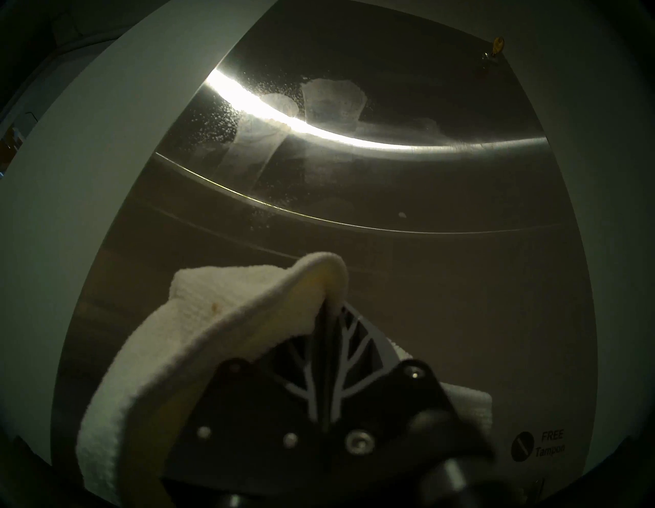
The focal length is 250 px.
> How far does the soft cream-white terry cloth at pixel (x=198, y=330) lie from the point of view of this shot?
Around 0.073 meters.
> Is it the spot at pixel (x=397, y=145) or the spot at pixel (x=473, y=306) that's closer to the camera?
It looks like the spot at pixel (x=473, y=306) is nearer.
> What distance is the spot at pixel (x=298, y=241) from the camera at?
Around 0.156 meters.
> Depth of the spot at pixel (x=185, y=192) from the viewer?
0.171 meters from the camera.
> Find the distance between the spot at pixel (x=321, y=186) and the camera.
I'd say 0.173 meters.
